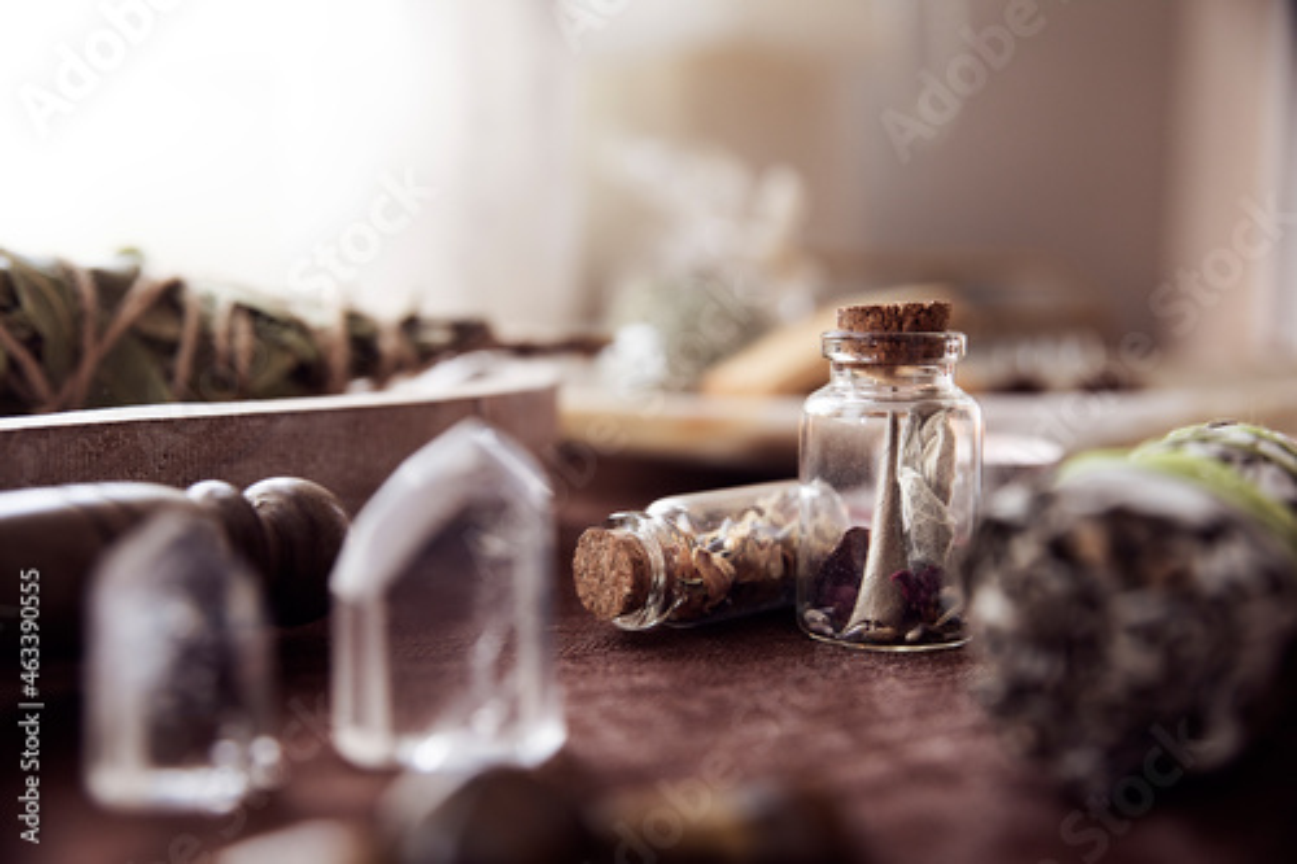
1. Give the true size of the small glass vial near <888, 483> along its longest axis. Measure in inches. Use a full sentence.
The longest measurement of the small glass vial near <888, 483> is around 1.7 inches.
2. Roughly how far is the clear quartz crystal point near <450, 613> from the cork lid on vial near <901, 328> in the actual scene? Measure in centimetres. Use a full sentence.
The actual distance between the clear quartz crystal point near <450, 613> and the cork lid on vial near <901, 328> is close to 7.4 centimetres.
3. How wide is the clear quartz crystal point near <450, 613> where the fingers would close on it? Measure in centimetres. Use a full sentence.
The real-world width of the clear quartz crystal point near <450, 613> is close to 2.2 centimetres.
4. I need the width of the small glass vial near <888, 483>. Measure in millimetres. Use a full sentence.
To grasp the small glass vial near <888, 483>, the gripper must open about 23 millimetres.
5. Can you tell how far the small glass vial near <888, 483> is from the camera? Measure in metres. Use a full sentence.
The z-distance from the camera to the small glass vial near <888, 483> is 0.224 metres.
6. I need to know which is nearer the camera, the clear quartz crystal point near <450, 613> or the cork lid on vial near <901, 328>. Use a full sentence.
Of the clear quartz crystal point near <450, 613> and the cork lid on vial near <901, 328>, the shallower in depth is the clear quartz crystal point.
